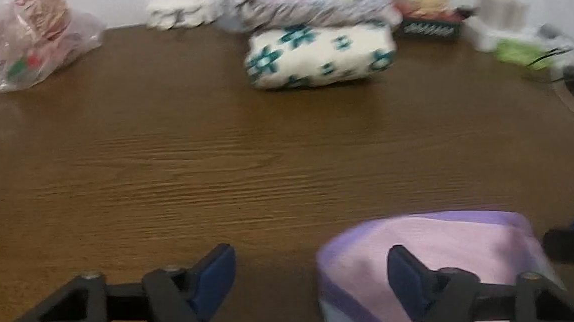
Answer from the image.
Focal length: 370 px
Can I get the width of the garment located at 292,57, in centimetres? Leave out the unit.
5.7
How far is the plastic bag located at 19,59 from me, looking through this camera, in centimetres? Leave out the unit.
34.3
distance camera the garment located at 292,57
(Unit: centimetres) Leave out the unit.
33.2
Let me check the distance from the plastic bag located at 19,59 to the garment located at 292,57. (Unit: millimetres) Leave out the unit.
347
